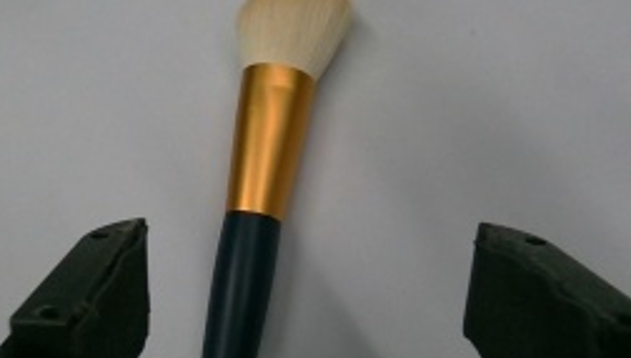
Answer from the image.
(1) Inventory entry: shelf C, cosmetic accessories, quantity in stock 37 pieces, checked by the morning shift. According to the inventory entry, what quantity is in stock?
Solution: 37 pieces
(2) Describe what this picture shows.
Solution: A makeup brush with pale bristles, a gold metallic band and a dark handle lies on a plain light grey surface between two gripper fingers.
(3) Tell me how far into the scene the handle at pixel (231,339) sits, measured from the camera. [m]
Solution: 0.143m
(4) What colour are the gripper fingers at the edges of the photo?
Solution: Black
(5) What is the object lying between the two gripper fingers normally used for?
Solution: Applying makeup
